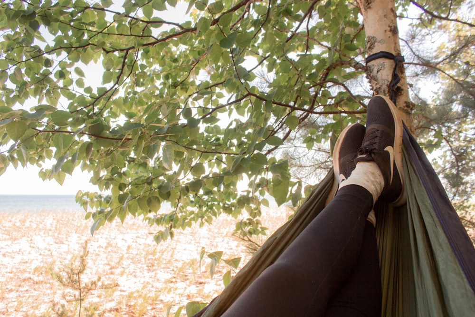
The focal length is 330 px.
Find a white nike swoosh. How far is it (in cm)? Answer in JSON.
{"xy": [392, 159], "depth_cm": 77.0}
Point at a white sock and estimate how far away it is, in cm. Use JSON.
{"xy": [366, 178], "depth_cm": 70.1}
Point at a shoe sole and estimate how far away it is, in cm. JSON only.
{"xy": [397, 150], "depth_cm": 77.5}
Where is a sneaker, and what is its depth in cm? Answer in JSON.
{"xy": [385, 148], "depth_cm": 76.8}
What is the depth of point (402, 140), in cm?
77.4
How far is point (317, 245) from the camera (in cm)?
53.9
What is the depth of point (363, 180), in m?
0.694
